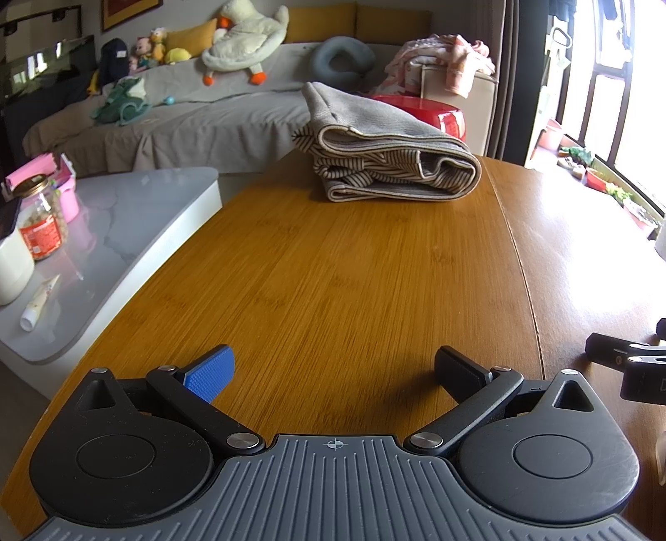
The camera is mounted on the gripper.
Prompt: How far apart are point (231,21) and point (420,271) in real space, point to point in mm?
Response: roughly 2024 millimeters

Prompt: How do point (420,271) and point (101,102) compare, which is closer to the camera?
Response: Should be point (420,271).

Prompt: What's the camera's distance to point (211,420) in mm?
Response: About 72 millimeters.

